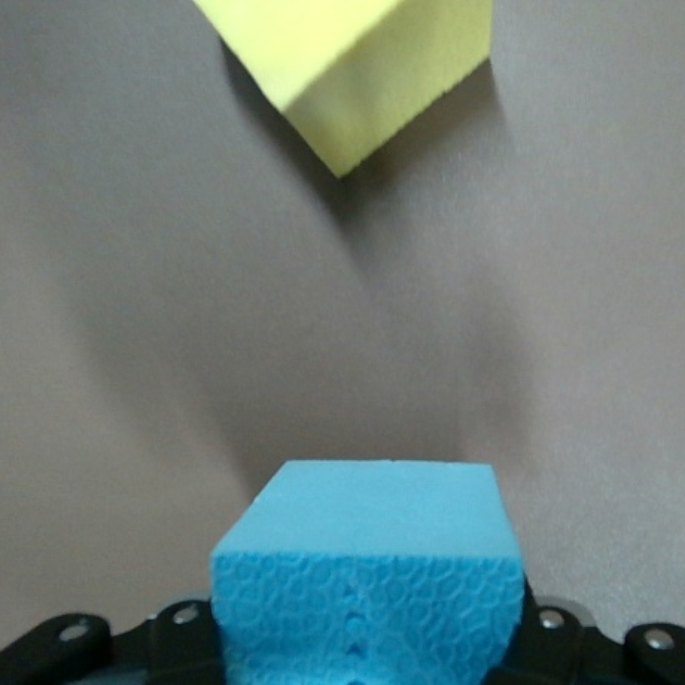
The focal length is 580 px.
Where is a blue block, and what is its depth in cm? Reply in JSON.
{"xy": [371, 577], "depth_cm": 10.3}
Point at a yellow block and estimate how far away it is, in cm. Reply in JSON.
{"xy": [350, 67], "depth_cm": 12.9}
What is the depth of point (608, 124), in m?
0.176
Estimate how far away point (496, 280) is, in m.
0.182
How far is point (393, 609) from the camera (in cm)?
10.4
